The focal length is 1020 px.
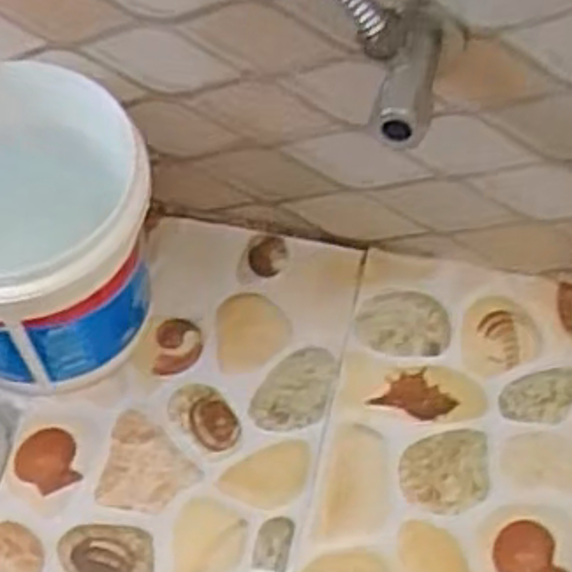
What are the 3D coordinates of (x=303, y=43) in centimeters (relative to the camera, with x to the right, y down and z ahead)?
(1.0, -13.3, 57.4)

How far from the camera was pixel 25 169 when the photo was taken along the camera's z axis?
0.660 metres

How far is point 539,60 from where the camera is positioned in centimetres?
54.5

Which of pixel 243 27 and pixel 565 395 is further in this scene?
pixel 565 395

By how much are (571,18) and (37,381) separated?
37.5 centimetres

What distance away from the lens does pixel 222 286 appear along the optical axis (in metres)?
0.703

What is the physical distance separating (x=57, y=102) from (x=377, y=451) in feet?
0.943

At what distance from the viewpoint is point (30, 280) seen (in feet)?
1.748

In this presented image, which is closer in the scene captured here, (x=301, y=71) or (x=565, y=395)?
(x=301, y=71)

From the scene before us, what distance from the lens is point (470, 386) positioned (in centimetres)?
65.8

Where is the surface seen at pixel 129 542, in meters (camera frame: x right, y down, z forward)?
(-0.094, 0.154, 0.603)

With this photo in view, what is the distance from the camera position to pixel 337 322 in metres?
0.682

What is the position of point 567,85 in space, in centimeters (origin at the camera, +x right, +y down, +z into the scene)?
(15.1, -10.7, 55.8)

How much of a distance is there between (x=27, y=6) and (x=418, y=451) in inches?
13.83

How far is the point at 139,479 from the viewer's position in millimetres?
626

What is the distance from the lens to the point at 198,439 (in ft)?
2.095

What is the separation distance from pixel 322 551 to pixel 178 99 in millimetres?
289

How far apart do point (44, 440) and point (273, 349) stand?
0.521 ft

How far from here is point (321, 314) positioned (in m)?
0.688

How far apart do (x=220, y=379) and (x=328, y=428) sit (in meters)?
0.078
